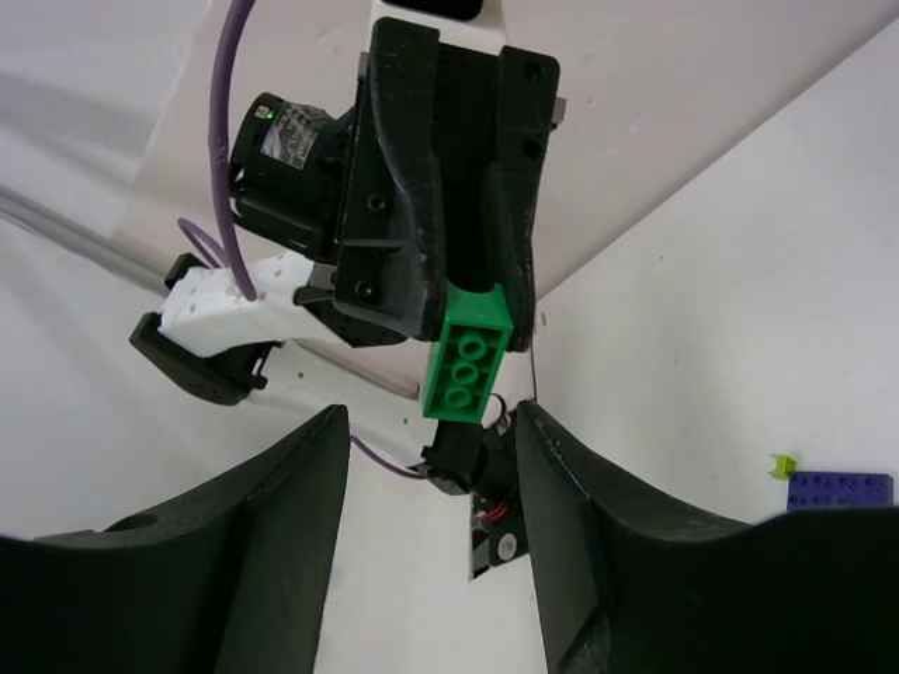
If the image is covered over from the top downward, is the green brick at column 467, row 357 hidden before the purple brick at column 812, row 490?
yes
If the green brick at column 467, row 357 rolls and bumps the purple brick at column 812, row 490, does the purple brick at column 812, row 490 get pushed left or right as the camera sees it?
right
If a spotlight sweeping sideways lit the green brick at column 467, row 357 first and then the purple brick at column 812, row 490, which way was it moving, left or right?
right
